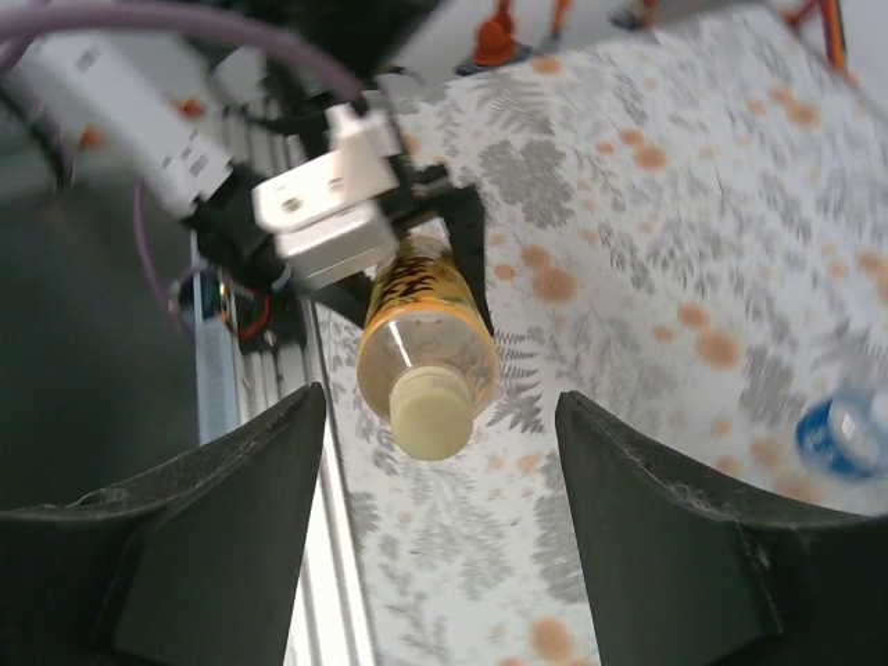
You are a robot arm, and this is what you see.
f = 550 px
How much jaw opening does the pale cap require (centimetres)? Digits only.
3.2
